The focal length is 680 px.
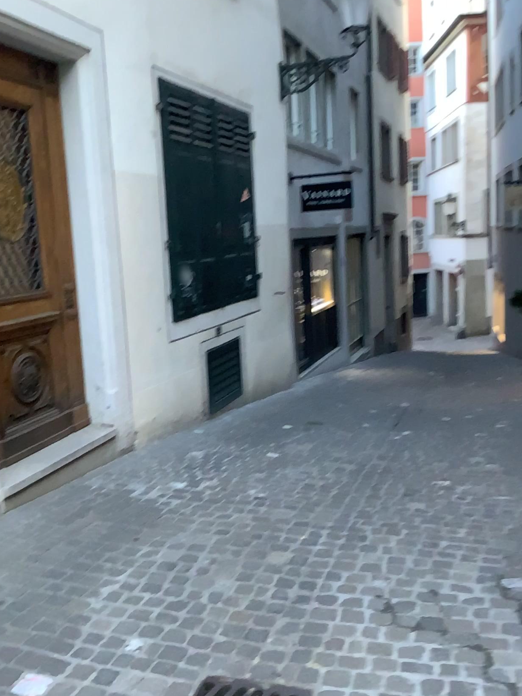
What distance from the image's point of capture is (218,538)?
3.33m

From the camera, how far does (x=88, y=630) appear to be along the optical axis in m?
2.53

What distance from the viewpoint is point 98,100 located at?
15.1ft

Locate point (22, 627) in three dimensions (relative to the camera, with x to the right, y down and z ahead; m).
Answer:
(-0.89, 1.04, 2.55)

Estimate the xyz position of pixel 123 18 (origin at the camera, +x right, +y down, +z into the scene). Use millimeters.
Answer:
(-971, -2331, 4688)

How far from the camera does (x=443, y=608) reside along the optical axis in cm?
260

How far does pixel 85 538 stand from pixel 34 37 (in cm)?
289

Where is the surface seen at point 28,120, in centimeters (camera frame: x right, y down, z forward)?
(-147, -144, 419)

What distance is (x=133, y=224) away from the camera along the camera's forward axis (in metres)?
4.93

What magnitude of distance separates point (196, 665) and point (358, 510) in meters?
1.57

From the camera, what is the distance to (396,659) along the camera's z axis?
7.56 feet

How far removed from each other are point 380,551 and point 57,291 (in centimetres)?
272

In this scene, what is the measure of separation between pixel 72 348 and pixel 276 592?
8.42 feet

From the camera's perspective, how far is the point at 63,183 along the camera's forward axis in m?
4.60

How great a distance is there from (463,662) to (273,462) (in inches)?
99.0

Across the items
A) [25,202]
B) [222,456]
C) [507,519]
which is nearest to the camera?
[507,519]

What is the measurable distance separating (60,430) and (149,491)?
898 mm

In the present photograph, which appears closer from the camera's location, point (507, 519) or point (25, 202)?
point (507, 519)

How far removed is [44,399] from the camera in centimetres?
444

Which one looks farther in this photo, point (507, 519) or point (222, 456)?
point (222, 456)

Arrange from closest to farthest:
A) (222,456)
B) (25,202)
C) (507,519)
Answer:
1. (507,519)
2. (25,202)
3. (222,456)

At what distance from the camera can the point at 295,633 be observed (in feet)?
8.20
